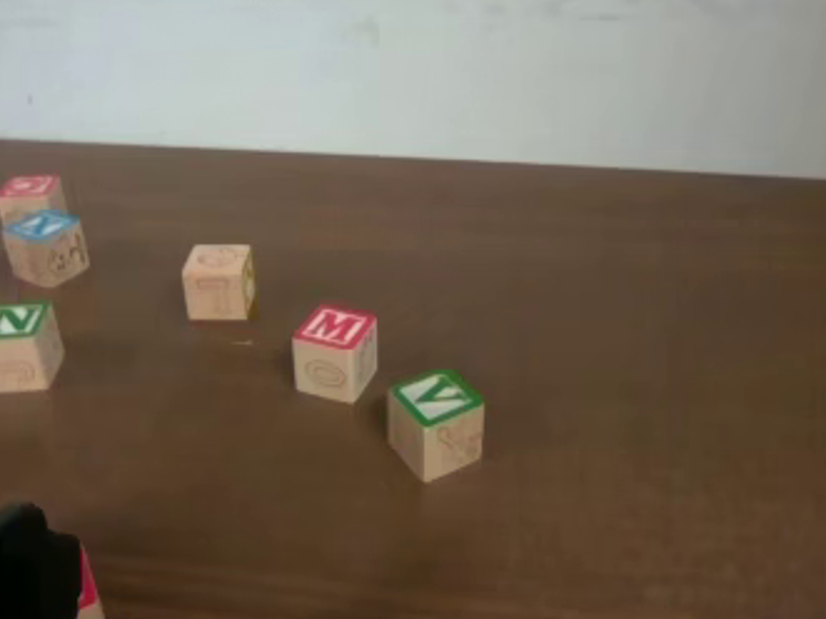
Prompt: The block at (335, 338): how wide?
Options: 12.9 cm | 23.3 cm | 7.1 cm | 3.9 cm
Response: 3.9 cm

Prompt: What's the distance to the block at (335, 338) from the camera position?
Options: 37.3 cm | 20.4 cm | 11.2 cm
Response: 37.3 cm

